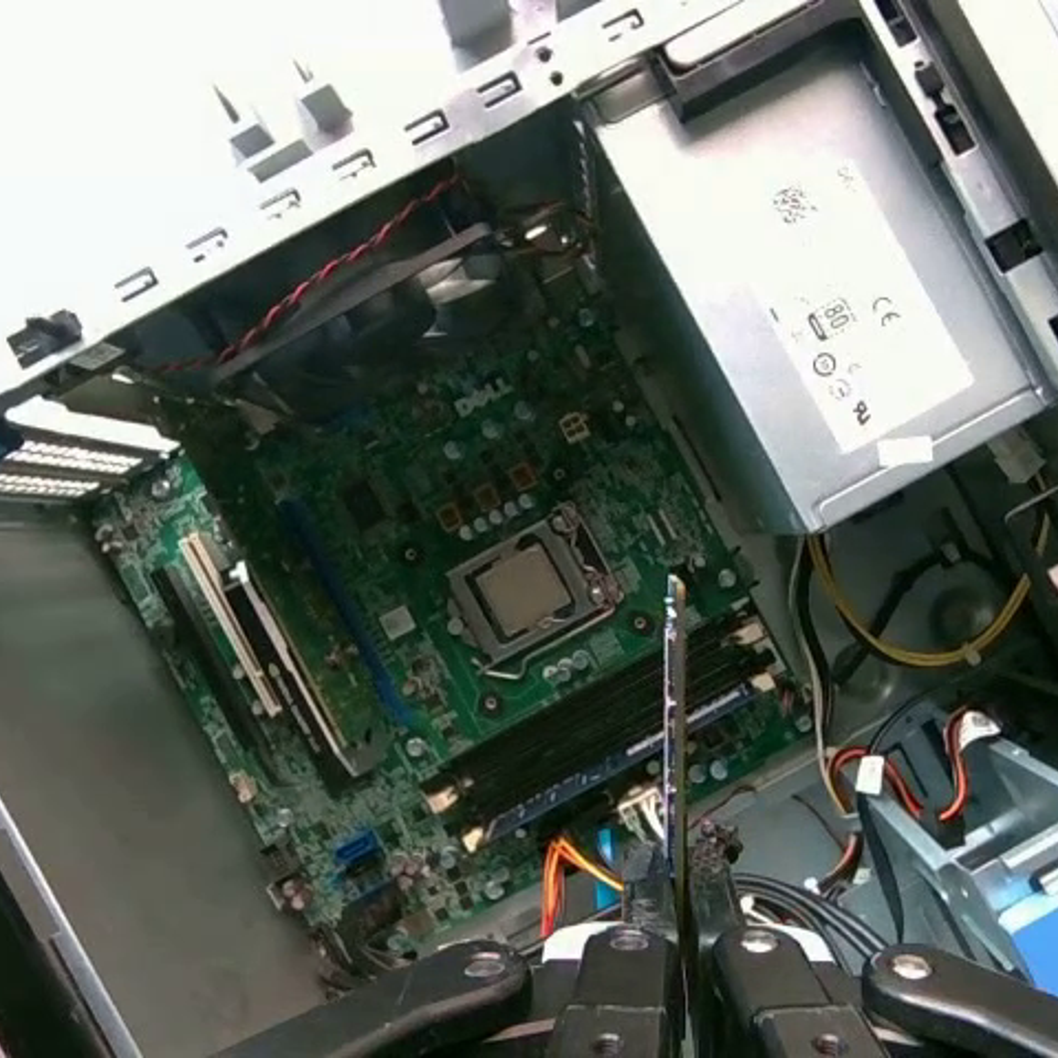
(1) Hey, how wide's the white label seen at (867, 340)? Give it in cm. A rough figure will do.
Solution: 4 centimeters
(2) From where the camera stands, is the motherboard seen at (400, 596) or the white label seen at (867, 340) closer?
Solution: the white label
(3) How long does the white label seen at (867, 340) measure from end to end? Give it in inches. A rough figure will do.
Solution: 3 inches
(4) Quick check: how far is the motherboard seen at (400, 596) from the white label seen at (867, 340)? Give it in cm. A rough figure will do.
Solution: 23 centimeters
